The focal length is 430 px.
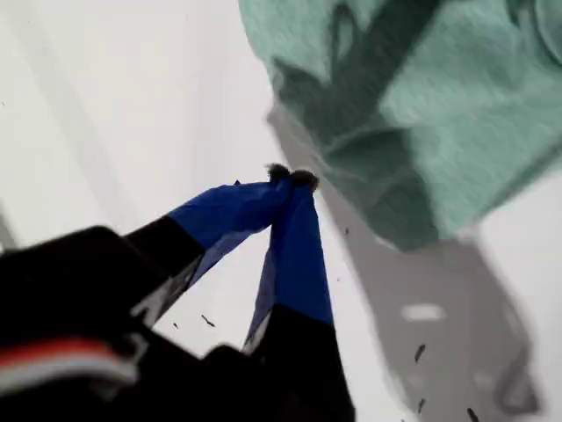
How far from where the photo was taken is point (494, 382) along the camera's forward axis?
20.7 cm

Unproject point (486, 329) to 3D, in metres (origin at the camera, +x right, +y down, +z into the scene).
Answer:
(0.095, 0.054, 0.199)

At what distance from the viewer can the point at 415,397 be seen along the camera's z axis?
9.10 inches

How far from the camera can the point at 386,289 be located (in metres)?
0.216

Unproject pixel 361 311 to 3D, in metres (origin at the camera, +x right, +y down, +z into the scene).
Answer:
(0.043, 0.053, 0.226)

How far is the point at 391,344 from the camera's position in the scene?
0.225 m

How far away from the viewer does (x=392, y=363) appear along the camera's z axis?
0.751 feet

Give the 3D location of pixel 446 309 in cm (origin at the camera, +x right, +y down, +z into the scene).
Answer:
(7.9, 4.7, 20.5)

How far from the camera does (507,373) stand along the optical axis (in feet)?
0.665

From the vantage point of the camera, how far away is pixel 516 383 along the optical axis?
0.202 m

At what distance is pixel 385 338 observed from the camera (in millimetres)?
225

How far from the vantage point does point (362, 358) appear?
237mm
